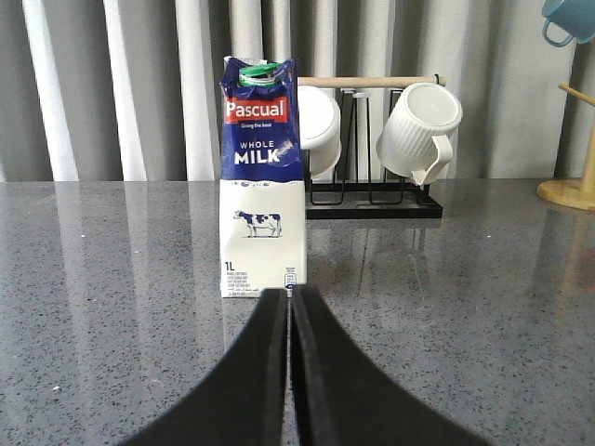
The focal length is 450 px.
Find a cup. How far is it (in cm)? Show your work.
Position in the image: (414, 148)
Edges: (400, 175), (445, 88)
Apparent size = sqrt((445 - 400)**2 + (175 - 88)**2) = 98 px
Real size ~ 11.8 cm
Depth = focal length * real size / apparent size = 450 * 11.8 / 98 = 54.2 cm
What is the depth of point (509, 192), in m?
0.702
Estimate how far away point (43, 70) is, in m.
0.695
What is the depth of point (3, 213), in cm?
60.5
